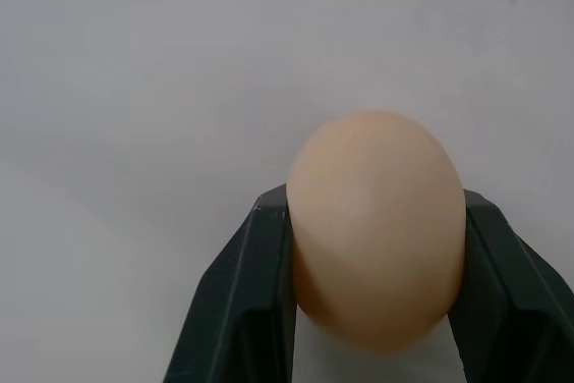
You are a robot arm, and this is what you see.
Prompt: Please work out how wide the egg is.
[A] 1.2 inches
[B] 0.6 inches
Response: A

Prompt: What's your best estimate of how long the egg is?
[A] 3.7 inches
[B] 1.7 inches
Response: B

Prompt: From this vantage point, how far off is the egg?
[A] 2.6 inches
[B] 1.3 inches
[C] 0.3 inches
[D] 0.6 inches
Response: A

